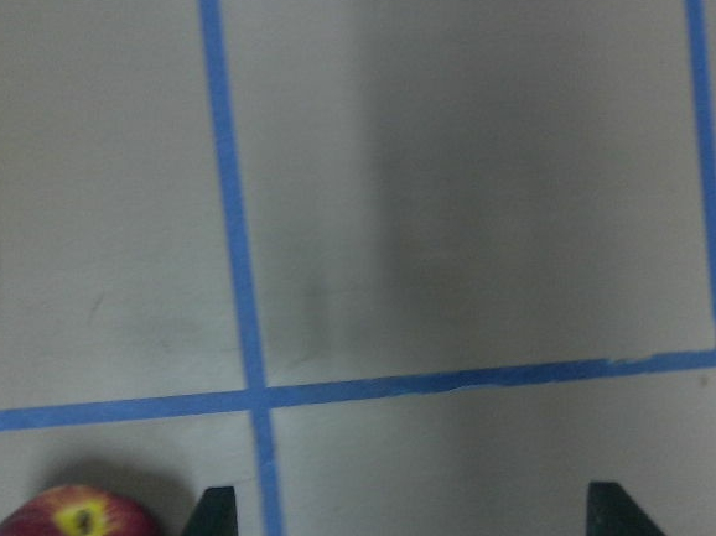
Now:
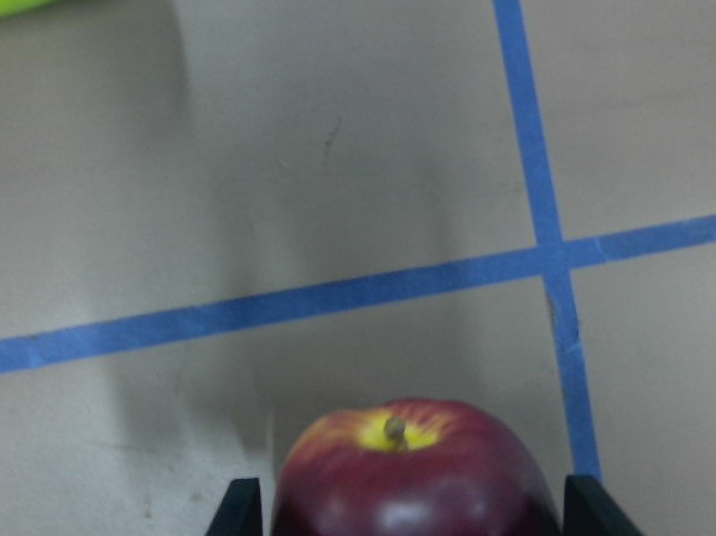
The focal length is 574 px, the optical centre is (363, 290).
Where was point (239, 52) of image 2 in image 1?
[38, 247]
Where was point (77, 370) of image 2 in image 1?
out of view
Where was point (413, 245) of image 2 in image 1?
[152, 384]
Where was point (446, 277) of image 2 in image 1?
[176, 408]
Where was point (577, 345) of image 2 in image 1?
[272, 462]
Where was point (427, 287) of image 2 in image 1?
[161, 414]
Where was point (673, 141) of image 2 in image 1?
[363, 319]
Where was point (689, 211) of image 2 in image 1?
[372, 371]
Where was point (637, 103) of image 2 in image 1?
[335, 290]
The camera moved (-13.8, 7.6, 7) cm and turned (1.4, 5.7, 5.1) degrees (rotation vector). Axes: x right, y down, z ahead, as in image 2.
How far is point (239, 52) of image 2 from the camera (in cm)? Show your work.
In image 1: (38, 247)
Lens distortion: small
With the camera's turn undone = (38, 247) rotated by (-1.4, -5.7, -5.1) degrees = (-44, 292)
Parallax in x = -44 − 239 = -283 px
Pixels from centre = -44 − 363 = -407 px
Depth = (focal length × move right − pixels from centre × move ahead) / parallax = (574 × (-13.8) − (-407) × 7) / (-283) = (-7921.2 − (-2849)) / (-283) = -5072.2 / (-283) = 17.9 cm
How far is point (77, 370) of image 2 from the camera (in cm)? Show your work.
In image 1: out of view, so can't triangulate
Estimated depth ≈ 17.2 cm
